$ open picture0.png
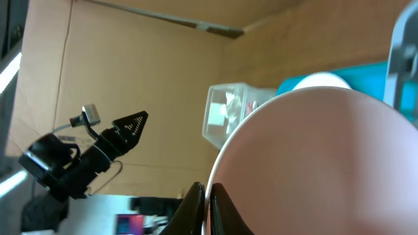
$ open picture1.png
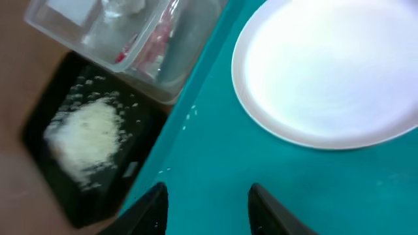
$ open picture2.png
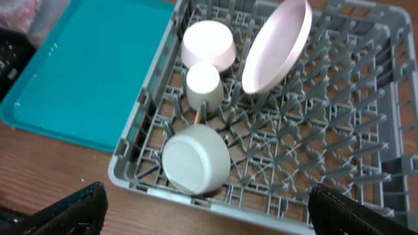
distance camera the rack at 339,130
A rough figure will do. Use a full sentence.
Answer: Relative to the camera, the rack at 339,130 sits at a depth of 44 centimeters.
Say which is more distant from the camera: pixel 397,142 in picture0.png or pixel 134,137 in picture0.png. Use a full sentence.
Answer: Between pixel 397,142 in picture0.png and pixel 134,137 in picture0.png, the object deeper in the scene is pixel 134,137 in picture0.png.
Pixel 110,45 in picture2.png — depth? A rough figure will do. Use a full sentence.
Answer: Looking through the camera, pixel 110,45 in picture2.png is about 53 centimeters away.
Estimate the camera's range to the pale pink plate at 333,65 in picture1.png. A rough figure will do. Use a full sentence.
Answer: From the lens, the pale pink plate at 333,65 in picture1.png is about 21 centimeters away.
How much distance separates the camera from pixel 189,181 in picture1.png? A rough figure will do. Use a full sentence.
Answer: The distance between the lens and pixel 189,181 in picture1.png is 25 centimeters.
